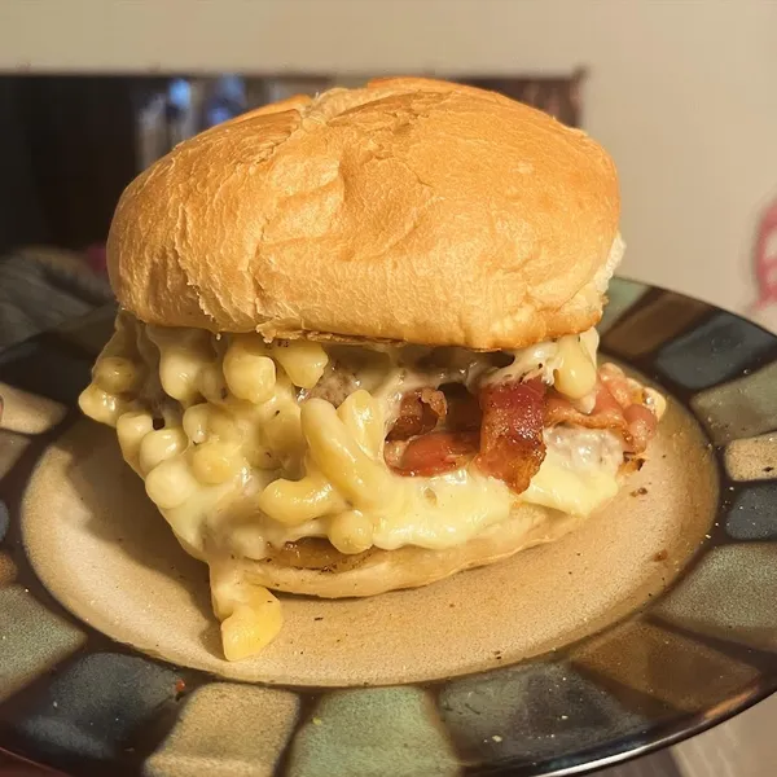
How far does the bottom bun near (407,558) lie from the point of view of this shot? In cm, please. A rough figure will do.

31 cm

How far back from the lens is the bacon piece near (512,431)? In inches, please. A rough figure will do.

12 in

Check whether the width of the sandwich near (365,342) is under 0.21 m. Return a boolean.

True

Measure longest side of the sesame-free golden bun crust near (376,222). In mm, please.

105 mm

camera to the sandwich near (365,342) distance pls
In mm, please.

303 mm

